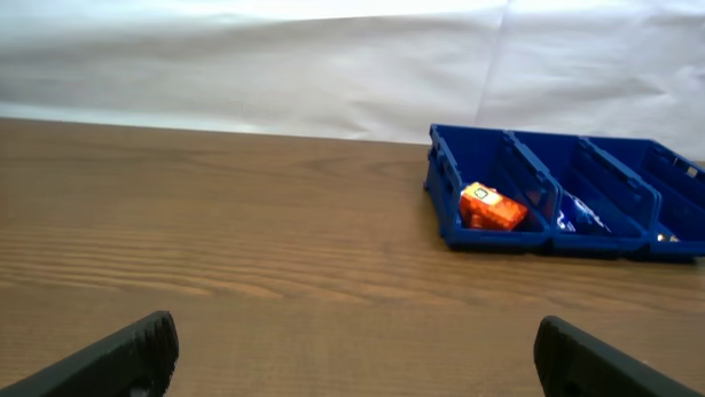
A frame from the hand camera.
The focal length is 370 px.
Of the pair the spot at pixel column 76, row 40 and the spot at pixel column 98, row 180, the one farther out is the spot at pixel column 76, row 40.
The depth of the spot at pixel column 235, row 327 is 289 mm.
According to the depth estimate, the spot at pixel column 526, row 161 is 399 mm from the camera.
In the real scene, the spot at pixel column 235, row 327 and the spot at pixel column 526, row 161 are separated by 331 mm, point to point.
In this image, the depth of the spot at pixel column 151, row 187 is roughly 447 mm.
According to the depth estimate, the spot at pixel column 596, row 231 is 390 mm from the camera.
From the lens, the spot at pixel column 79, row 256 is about 340 mm away.
